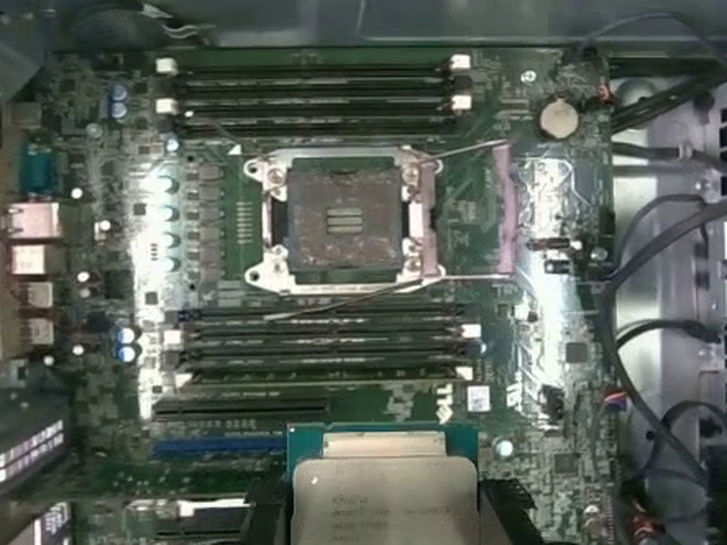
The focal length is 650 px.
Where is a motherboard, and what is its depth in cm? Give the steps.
Pixel: (332, 235)
Edges: (55, 305), (593, 299)
Size in the image = sqrt((593 - 55)^2 + (305 - 299)^2) = 538 px
Physical size ≈ 28.1 cm
Distance from the camera = focal length * physical size / size in the image = 650 * 28.1 / 538 = 33.9 cm
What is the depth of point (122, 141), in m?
0.338
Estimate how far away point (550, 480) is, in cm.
34.2
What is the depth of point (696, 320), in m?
0.359
